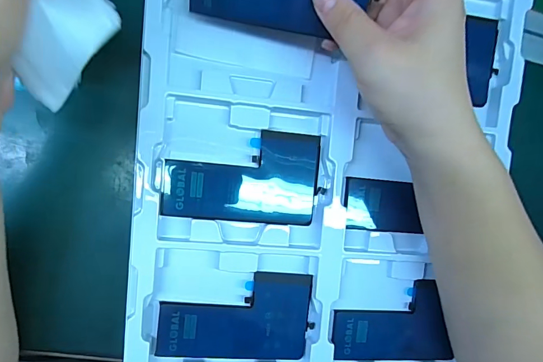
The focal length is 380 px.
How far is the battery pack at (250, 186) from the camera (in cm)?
27.1
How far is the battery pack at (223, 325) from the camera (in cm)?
27.8
